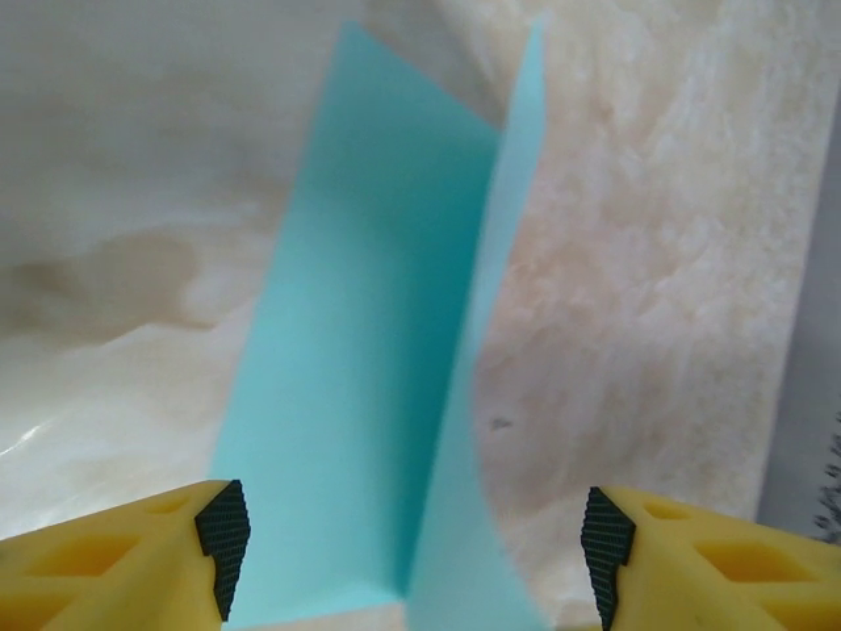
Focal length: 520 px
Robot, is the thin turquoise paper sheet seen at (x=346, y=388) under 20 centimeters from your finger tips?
yes
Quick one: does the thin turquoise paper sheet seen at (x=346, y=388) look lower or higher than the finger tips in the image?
higher
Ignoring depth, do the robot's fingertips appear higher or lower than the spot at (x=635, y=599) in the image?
higher
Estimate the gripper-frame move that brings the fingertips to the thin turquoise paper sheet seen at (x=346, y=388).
left by 2.4 centimeters; down by 2.6 centimeters; forward by 7.8 centimeters
